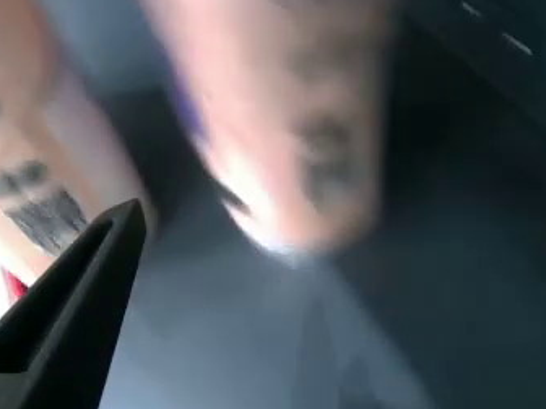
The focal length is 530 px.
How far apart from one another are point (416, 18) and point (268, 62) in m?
0.20

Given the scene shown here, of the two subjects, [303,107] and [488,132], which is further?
[488,132]

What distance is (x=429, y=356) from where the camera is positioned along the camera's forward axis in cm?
23.4

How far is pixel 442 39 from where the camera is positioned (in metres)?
0.33

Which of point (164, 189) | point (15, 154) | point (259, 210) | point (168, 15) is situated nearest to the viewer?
point (168, 15)

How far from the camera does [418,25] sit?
35.0 cm

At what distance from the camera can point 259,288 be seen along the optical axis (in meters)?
0.27

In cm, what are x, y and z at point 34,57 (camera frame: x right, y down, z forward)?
(-8.9, -5.5, 21.1)

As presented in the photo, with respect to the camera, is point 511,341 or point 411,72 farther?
point 411,72

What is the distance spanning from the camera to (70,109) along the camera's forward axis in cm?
23.5

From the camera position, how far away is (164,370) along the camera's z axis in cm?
24.8

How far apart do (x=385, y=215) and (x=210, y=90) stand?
12.1cm

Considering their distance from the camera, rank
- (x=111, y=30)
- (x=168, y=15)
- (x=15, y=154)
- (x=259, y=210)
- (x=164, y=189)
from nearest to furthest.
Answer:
(x=168, y=15)
(x=15, y=154)
(x=259, y=210)
(x=164, y=189)
(x=111, y=30)

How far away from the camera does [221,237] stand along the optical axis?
0.939 ft

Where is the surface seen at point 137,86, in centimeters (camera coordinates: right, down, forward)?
(-9.4, -8.1, 38.8)

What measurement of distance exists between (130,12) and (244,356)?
0.32 meters

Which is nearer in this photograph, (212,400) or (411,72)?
(212,400)

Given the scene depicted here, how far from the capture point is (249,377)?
0.788ft

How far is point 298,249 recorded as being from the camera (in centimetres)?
27.5

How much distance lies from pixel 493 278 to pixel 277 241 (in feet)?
0.35

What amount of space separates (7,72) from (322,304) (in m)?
0.16

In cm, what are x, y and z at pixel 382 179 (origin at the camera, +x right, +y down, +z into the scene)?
(5.9, -1.3, 29.2)

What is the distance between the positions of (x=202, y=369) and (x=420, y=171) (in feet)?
0.50
